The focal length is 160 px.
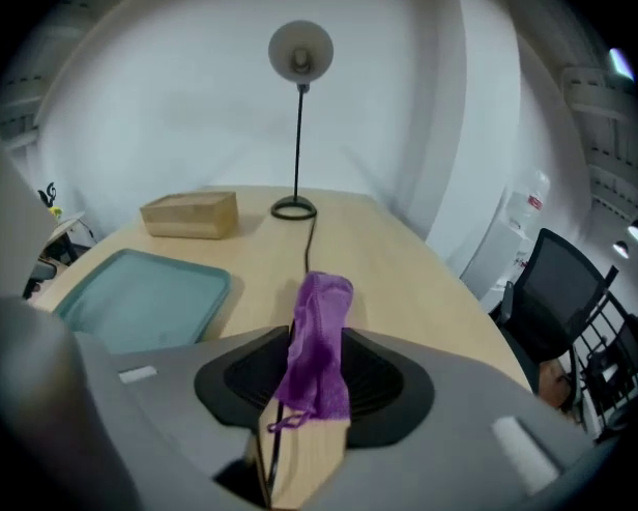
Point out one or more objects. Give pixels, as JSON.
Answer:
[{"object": "cloth", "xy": [319, 335]}]

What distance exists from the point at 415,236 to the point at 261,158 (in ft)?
2.69

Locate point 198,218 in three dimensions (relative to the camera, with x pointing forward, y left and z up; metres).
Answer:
(0.266, 0.246, 0.075)

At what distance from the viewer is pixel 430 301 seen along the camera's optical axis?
0.20m

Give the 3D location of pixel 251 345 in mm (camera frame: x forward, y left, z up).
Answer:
(70, 35, -47)

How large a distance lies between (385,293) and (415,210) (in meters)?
0.83

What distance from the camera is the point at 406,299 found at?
0.20 metres

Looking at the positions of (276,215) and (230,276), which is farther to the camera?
(276,215)

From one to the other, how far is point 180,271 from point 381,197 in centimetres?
97.6

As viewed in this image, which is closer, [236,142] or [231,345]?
[231,345]

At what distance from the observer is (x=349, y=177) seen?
2.658 feet

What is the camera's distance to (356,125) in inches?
25.81

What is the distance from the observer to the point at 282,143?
0.70 m

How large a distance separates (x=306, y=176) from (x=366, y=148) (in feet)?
1.19

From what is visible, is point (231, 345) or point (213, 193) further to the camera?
point (213, 193)

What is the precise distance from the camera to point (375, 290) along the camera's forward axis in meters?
0.21

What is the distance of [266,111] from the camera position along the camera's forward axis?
23.42 inches

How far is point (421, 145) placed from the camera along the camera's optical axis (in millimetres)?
691
